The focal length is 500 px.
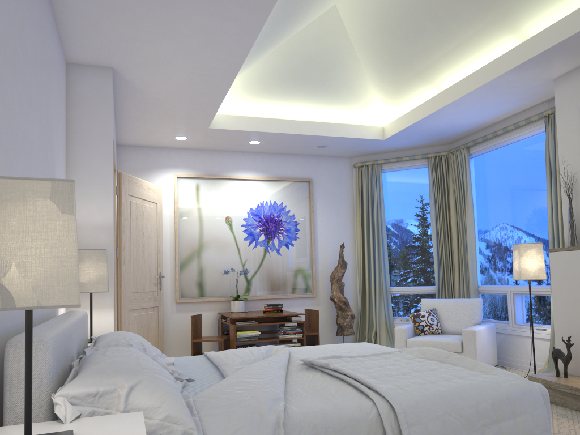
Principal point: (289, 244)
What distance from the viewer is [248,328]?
19.3 feet

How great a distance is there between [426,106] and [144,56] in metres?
2.75

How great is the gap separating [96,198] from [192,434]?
8.00 feet

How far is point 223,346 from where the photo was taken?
511 centimetres

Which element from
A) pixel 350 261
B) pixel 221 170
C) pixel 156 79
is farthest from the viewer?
pixel 350 261

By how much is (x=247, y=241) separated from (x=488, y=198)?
274 cm

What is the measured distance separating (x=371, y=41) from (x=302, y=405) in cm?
390

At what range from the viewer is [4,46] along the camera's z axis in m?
1.65

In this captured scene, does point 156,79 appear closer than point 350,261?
Yes

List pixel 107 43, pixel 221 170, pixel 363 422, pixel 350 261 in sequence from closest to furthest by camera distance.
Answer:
pixel 363 422, pixel 107 43, pixel 221 170, pixel 350 261

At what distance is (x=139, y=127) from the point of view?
4.95 metres

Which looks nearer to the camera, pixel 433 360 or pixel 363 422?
pixel 363 422

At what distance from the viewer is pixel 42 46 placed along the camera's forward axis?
2.43 m

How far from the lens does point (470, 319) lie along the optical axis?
4965 millimetres

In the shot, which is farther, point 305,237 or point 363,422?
point 305,237

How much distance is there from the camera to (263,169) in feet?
20.0

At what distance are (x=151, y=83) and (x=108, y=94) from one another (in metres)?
0.44

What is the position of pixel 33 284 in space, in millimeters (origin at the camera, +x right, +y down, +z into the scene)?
(-522, 82, 1021)

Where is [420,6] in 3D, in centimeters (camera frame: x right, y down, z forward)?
(105, -192, 404)

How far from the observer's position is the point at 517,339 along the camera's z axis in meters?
4.96

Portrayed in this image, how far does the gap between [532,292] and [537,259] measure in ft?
2.08

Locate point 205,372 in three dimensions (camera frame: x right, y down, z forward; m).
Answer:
(-0.42, 0.64, 2.50)

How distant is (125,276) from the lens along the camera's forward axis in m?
4.71
